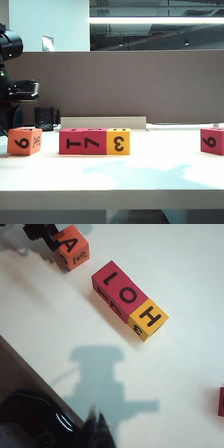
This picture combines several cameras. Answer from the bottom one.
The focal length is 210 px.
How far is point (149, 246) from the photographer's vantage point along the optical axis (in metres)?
0.461

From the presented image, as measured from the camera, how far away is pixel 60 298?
16.77 inches

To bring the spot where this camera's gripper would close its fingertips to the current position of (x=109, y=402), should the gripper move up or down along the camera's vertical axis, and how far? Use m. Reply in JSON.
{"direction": "down", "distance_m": 0.082}

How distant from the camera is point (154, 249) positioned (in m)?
0.459

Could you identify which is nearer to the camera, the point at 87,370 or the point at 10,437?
the point at 87,370

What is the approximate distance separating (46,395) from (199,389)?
865 mm

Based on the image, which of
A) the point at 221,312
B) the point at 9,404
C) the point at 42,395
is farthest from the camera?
the point at 42,395

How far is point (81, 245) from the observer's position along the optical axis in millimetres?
391

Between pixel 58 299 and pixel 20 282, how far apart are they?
8.6cm

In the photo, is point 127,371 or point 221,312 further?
point 221,312

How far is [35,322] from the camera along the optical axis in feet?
1.352

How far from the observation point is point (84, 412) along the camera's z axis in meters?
0.372

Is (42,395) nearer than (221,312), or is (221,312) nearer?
(221,312)

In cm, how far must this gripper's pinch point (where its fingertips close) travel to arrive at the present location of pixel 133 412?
29.8

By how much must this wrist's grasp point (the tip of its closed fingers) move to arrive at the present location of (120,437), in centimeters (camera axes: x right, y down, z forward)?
(2.1, 13.5, 26.7)

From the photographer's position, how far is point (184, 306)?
0.426 meters

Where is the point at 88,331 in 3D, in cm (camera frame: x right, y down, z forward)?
(-4.5, -0.8, 40.9)

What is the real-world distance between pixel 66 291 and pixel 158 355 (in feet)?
0.731

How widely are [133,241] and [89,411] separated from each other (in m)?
0.360

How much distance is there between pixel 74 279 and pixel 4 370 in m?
0.895

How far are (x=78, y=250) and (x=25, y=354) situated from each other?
21.6 centimetres

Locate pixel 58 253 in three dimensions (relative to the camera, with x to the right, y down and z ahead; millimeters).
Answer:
(-107, -164, 426)

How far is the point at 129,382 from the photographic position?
0.387 metres

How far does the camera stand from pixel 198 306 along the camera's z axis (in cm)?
42.7

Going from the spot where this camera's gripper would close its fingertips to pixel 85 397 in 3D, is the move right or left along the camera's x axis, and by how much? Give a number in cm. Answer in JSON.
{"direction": "left", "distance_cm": 4.0}

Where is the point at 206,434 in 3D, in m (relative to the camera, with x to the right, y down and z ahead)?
(0.164, 0.171, 0.366)

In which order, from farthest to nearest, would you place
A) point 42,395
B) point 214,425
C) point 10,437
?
point 42,395
point 10,437
point 214,425
